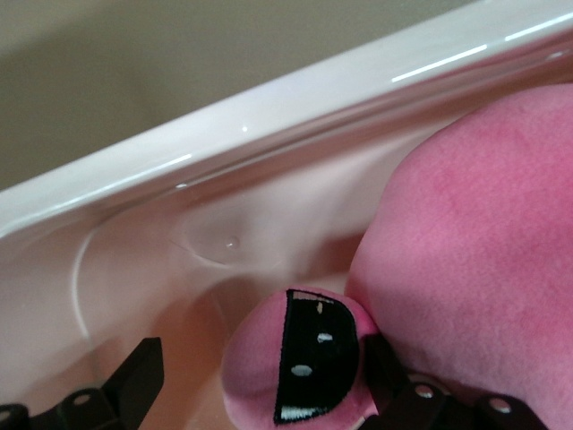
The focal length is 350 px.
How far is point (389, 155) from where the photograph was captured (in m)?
0.208

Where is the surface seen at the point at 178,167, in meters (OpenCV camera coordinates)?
(-0.027, -0.012, 0.085)

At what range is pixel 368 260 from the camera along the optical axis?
0.460ft

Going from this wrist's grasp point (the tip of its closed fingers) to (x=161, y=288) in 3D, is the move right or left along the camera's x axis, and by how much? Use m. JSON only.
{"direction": "left", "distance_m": 0.069}

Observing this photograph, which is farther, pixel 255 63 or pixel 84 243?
pixel 255 63

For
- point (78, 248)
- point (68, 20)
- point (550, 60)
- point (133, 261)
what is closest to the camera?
point (550, 60)

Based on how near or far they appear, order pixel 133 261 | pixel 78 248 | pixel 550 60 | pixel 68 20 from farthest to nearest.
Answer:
pixel 68 20 > pixel 133 261 > pixel 78 248 > pixel 550 60

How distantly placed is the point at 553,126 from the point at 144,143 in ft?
0.431

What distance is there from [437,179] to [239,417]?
11.5 centimetres

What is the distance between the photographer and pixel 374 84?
0.074 m

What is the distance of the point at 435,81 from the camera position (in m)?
0.077

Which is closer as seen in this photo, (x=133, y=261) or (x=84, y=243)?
(x=84, y=243)

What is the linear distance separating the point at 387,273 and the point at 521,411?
56mm

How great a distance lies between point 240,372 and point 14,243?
0.088m

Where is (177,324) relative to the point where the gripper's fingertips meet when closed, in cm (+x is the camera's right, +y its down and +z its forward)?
(-6.0, 0.9, 5.6)

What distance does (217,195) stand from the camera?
8.87 inches

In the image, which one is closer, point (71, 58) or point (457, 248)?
point (457, 248)

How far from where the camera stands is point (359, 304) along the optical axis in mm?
147

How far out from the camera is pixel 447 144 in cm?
13.1

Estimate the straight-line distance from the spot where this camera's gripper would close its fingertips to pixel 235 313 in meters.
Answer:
0.082

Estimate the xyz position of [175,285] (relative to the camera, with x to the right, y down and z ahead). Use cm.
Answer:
(-7.4, 4.5, 22.5)

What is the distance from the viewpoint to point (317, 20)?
0.204 m

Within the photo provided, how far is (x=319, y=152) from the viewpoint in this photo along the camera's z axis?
21.0 cm

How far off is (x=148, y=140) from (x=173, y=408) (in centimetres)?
18.2

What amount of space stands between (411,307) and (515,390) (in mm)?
37

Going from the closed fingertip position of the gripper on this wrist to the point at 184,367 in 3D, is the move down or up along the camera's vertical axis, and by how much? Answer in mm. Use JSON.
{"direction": "down", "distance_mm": 36}

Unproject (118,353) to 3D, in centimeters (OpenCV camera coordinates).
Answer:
(-8.9, 7.2, 18.0)
